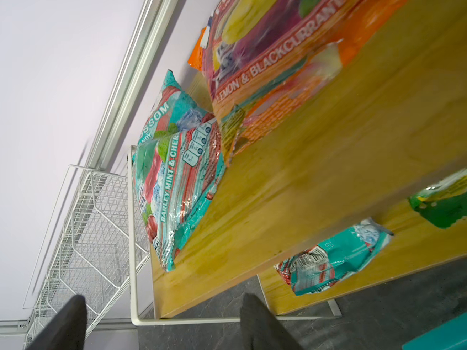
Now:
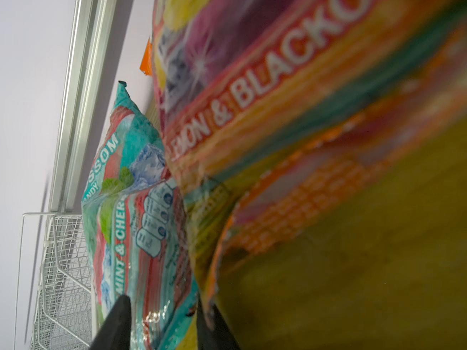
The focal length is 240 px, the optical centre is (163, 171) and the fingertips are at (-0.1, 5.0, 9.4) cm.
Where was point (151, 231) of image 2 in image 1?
[193, 151]
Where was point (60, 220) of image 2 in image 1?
[95, 176]
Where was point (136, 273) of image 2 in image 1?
[180, 176]
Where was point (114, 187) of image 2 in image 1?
[163, 135]
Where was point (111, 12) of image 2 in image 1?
[163, 28]
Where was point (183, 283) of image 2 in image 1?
[208, 178]
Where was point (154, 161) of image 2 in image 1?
[194, 119]
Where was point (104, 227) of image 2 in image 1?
[161, 152]
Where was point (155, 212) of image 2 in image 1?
[198, 139]
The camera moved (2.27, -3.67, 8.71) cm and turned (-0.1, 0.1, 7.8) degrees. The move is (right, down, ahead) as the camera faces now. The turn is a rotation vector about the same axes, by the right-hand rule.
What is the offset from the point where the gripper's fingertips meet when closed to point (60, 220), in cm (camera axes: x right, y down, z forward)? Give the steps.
Match in image 1: (95, 176)
Lens distortion: small
With the camera's turn undone = (95, 176) rotated by (0.1, -0.1, -7.8) degrees = (96, 185)
Parallax in x = 96 - 60 = 36 px
Pixels from centre = 96 - 163 = -67 px
Depth = (focal length * move right - pixels from centre * move ahead) / parallax = (240 * 2.27 - (-67) * 8.71) / 36 = (544.8 - (-583.57)) / 36 = 1128.37 / 36 = 31.3 cm
Right of the camera: about -13.5 cm
Down from the camera: about 6.1 cm
From the fingertips = (right, down, depth) - fingertips = (-13.5, 6.1, 31.3) - (-0.1, 5.0, 9.4) = (-13.4, 1.1, 21.9) cm
Between the fingers? no
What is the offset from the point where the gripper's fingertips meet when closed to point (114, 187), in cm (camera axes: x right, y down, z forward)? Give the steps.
Match in image 1: (163, 135)
Lens distortion: small, but non-square pixels can throw off triangulation
Estimated depth: about 14.6 cm
Right of the camera = (x - centre x) * depth / focal length = (114 - 163) * 14.6 / 240 = -3.0 cm
Down from the camera = (y - centre y) * depth / focal length = (187 - 171) * 14.6 / 240 = 1.0 cm
From the fingertips = (right, down, depth) - fingertips = (-3.0, 1.0, 14.6) - (-0.1, 5.0, 9.4) = (-2.9, -4.0, 5.2) cm
Between the fingers? no
